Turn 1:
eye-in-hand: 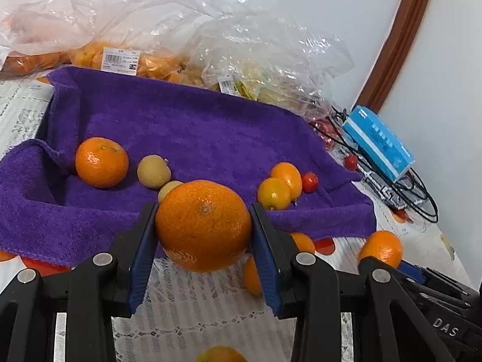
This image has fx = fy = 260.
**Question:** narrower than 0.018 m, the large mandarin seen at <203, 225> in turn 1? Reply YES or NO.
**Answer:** NO

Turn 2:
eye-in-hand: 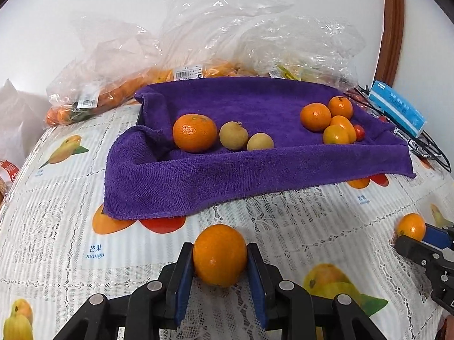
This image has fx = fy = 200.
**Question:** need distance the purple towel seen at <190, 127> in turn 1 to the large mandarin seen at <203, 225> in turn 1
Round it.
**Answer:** They're about 0.23 m apart.

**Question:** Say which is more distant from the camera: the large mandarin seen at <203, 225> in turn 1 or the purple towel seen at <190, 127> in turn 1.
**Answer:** I think the purple towel.

